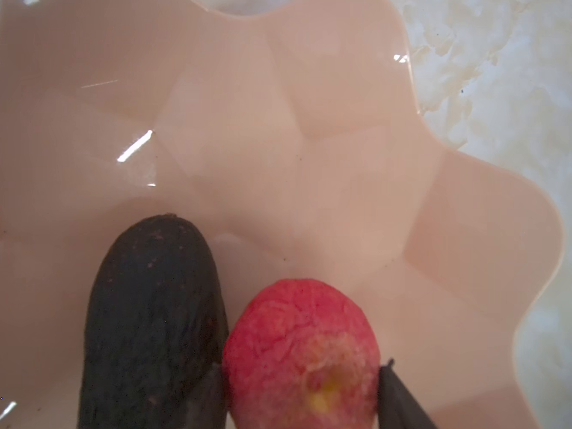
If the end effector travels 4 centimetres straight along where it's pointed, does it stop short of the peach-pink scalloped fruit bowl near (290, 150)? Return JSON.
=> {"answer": true}
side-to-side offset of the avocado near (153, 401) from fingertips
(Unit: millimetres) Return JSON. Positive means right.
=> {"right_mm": -45}
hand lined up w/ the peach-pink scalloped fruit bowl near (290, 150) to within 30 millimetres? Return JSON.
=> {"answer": false}
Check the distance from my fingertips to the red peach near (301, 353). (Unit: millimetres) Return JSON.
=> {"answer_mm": 19}
